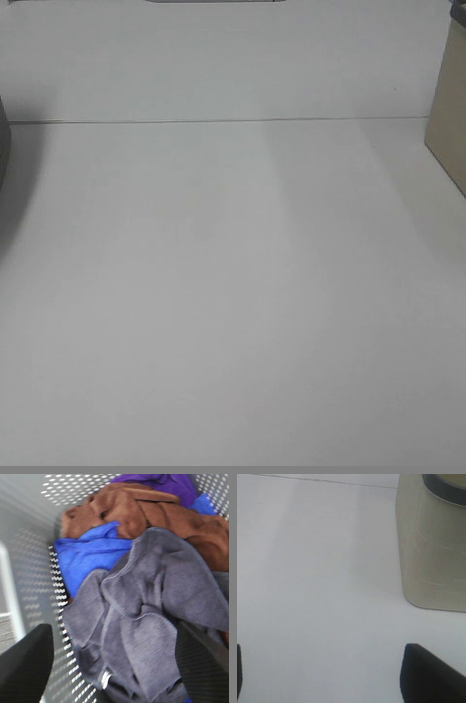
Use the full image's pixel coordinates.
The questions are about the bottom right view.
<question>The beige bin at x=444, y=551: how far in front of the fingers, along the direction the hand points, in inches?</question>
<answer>9.0 inches.</answer>
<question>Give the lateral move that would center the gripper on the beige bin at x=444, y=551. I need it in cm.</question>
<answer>Right: 15.3 centimetres.</answer>
